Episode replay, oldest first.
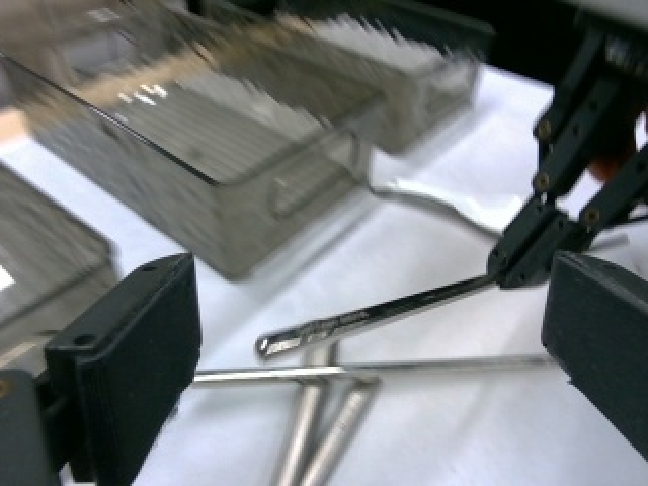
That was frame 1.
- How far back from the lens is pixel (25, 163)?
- approx. 352 mm
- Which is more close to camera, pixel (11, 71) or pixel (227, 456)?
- pixel (227, 456)
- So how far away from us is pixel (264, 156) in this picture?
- approx. 373 mm
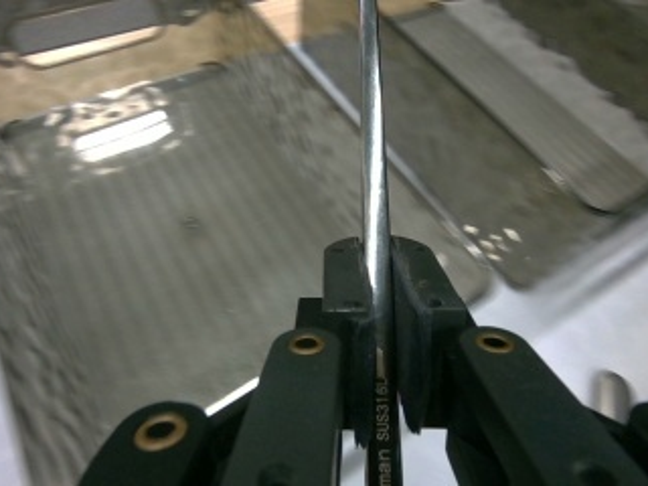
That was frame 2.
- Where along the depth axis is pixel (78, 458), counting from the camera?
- approx. 150 mm
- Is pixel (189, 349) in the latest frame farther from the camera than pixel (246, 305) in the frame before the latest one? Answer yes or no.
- no
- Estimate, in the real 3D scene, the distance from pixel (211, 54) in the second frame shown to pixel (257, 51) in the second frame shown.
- approx. 75 mm
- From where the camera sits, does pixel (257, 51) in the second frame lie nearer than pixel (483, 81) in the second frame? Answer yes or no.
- yes
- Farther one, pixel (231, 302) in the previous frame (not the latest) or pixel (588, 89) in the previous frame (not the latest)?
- pixel (231, 302) in the previous frame (not the latest)
